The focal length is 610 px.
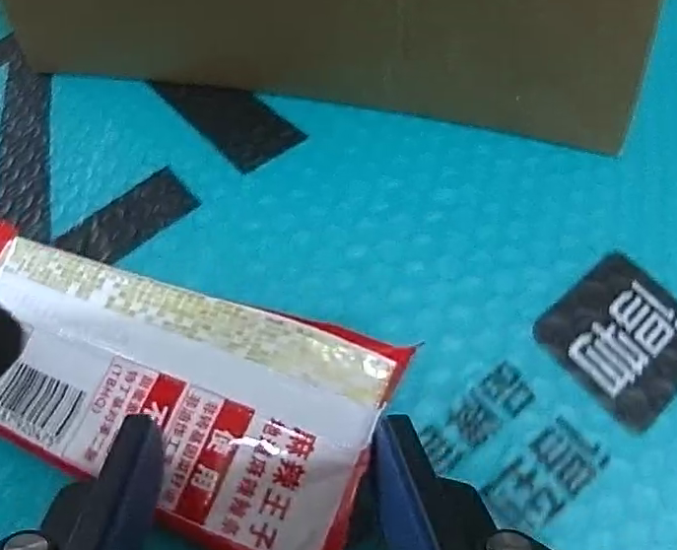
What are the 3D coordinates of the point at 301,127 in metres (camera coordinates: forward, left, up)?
(0.188, 0.011, 0.046)

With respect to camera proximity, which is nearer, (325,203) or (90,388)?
(90,388)

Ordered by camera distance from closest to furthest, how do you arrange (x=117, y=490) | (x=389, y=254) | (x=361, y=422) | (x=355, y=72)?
(x=117, y=490), (x=361, y=422), (x=389, y=254), (x=355, y=72)

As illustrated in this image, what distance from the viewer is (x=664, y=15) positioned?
0.712 feet

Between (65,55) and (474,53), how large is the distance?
0.514 ft

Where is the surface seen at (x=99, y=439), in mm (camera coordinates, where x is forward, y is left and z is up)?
(128, 54, -38)

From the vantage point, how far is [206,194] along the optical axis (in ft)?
0.572

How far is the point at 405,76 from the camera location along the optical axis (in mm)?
172

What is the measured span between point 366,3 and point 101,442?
0.130m

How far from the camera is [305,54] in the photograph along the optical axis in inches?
6.96

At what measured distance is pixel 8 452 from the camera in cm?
13.1

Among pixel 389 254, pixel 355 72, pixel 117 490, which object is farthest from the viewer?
pixel 355 72

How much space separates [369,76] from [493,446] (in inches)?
4.43

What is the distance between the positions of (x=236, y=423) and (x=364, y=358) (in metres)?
0.032

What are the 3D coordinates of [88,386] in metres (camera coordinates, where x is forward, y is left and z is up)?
(0.134, 0.059, -0.027)

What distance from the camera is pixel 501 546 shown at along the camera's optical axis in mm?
77

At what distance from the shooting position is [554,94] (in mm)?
160

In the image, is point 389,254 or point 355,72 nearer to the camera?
point 389,254

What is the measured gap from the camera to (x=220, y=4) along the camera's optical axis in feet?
0.549

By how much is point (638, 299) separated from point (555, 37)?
0.070 meters

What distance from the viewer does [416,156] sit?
17.6cm

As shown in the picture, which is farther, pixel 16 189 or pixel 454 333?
pixel 16 189

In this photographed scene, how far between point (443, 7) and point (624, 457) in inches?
4.65
